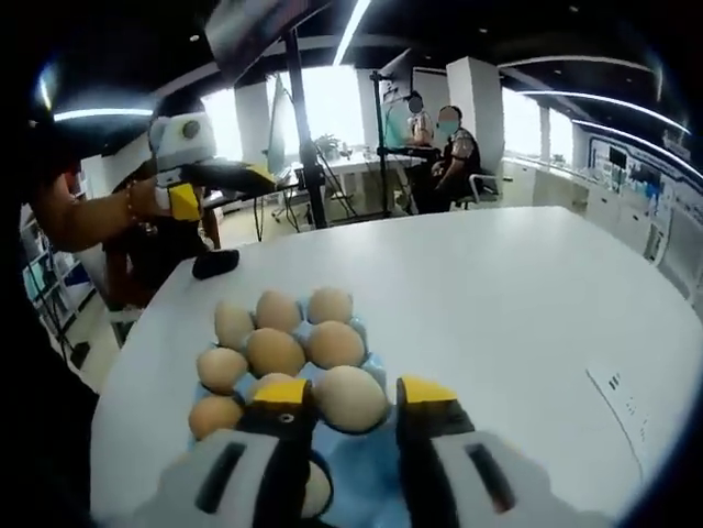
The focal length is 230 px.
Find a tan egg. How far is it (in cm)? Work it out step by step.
Location: (335, 345)
Endpoints: (307, 346), (361, 341)
Apparent size = √((361 − 307)² + (346 − 341)²) = 54 px
True size ≈ 3.9 cm
Depth = focal length × true size / apparent size = 230 × 3.9 / 54 = 16.6 cm
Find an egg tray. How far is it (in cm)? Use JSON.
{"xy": [337, 448], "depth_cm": 9.9}
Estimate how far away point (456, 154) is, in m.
1.523
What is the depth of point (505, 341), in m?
0.184
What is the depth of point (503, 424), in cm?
11.7
